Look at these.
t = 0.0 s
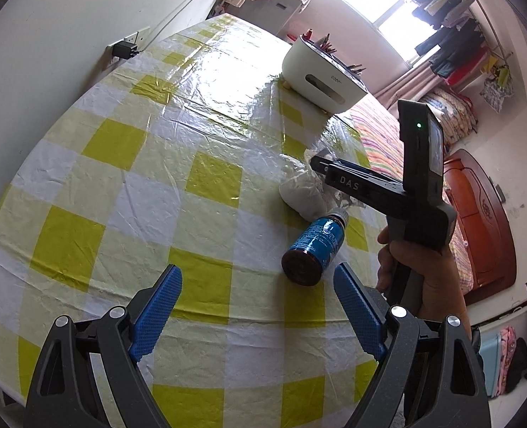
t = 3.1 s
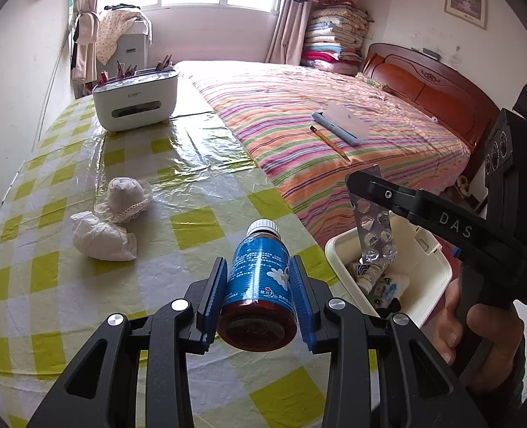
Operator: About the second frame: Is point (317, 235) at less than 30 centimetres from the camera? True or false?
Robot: False
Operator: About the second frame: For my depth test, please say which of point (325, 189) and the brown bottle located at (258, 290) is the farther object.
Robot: Looks like point (325, 189).
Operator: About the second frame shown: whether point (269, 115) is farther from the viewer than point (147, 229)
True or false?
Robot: True
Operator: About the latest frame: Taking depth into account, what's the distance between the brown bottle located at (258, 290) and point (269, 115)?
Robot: Estimated: 52.6 centimetres.
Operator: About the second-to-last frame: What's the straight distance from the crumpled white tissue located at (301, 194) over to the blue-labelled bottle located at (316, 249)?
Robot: approx 7.4 centimetres
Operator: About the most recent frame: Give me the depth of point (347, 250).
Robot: The depth is 30.2 centimetres.
